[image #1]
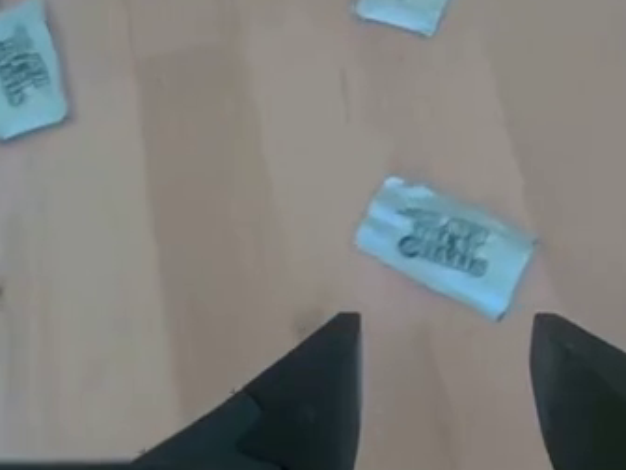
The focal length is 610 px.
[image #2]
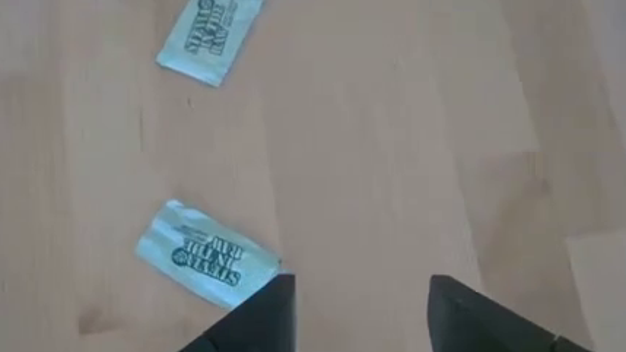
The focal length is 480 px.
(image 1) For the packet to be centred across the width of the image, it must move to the left.
